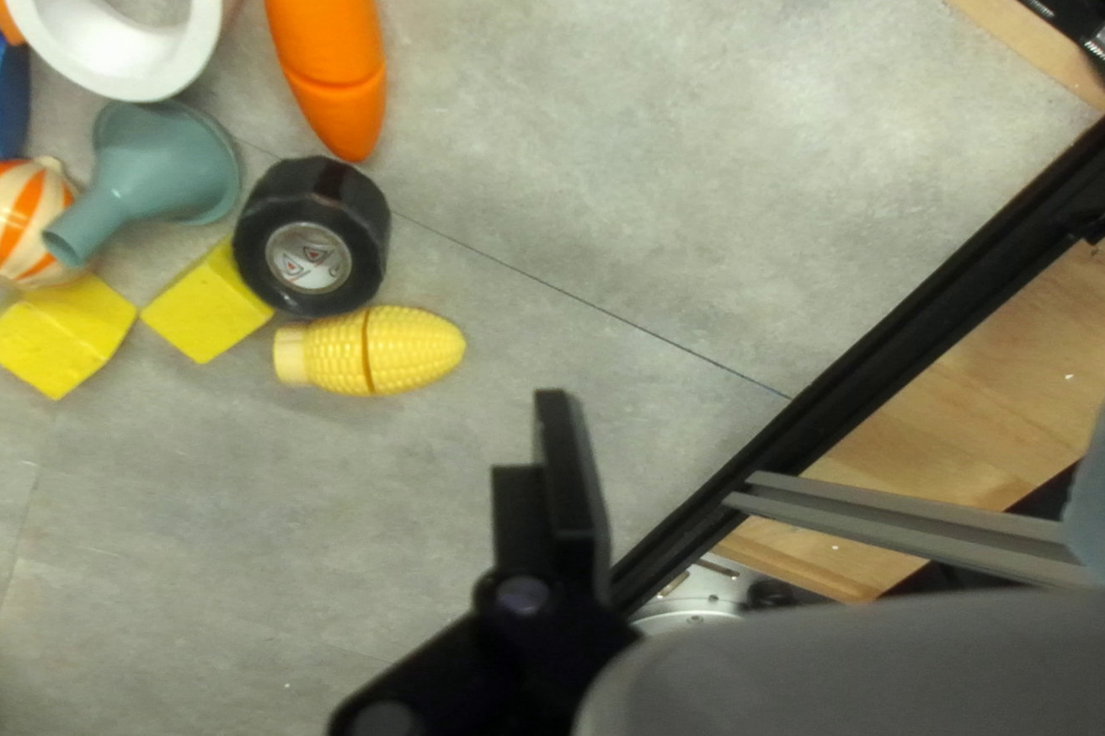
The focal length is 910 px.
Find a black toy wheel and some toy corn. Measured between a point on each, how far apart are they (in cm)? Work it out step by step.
Black toy wheel: pixel (311, 257), depth ≈ 34.0 cm
Toy corn: pixel (375, 351), depth ≈ 36.7 cm
Offset across the image ≈ 3.9 cm
Depth offset = 36.7 - 34.0 = 2.7 cm
Straight-line distance = sqrt(offset across the image^2 + depth offset^2) = sqrt(3.9^2 + 2.7^2) = 4.7 cm
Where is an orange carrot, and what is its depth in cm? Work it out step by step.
Position in the image: (331, 54)
Edges: (279, 64), (383, 43)
Size in pixels = sqrt((383 - 279)^2 + (64 - 43)^2) = 106 px
Physical size ≈ 3.4 cm
Distance from the camera = focal length * physical size / size in pixels = 910 * 3.4 / 106 = 29.2 cm
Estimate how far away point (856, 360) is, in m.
0.397
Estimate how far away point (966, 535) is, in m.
0.350
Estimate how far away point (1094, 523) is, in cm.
14.9
